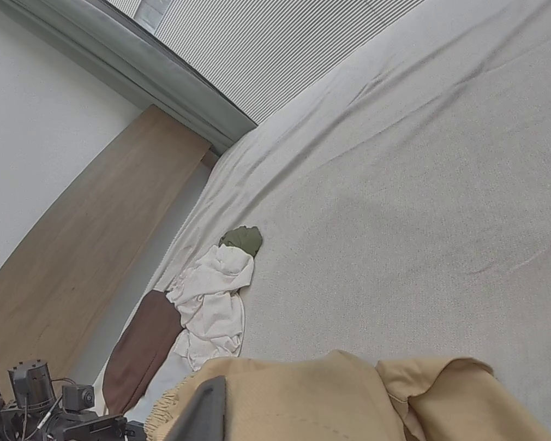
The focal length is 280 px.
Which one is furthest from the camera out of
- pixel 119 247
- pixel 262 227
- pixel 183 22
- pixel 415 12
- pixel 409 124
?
pixel 183 22

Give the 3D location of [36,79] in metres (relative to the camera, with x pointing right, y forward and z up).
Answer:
(-1.122, 0.985, 0.712)

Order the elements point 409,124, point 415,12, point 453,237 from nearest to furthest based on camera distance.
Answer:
point 453,237, point 409,124, point 415,12

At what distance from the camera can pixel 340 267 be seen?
14.12 inches

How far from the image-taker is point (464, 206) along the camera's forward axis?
10.73 inches

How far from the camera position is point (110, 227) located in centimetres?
97.8

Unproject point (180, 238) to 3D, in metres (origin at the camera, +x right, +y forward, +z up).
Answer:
(-0.344, 0.986, -0.066)

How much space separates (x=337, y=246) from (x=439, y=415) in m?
0.25

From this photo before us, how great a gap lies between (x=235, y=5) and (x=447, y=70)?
3.285 ft

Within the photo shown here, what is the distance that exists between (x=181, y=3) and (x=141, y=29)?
0.876 feet

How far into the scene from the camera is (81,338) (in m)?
0.76

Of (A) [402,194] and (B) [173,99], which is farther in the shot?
(B) [173,99]

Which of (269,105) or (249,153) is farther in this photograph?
(269,105)

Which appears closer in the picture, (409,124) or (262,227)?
(409,124)

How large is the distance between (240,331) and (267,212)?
11.13 inches

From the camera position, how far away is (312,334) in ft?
1.05

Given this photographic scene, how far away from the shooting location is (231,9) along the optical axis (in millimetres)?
1050

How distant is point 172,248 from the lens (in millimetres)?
1006

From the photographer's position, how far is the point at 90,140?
1.11 meters

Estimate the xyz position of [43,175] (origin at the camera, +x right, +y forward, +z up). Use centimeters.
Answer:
(-93.1, 90.4, 19.6)

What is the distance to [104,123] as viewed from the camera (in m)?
1.19

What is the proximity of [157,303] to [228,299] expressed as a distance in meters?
0.27

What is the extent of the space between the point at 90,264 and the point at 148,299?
40.9 centimetres
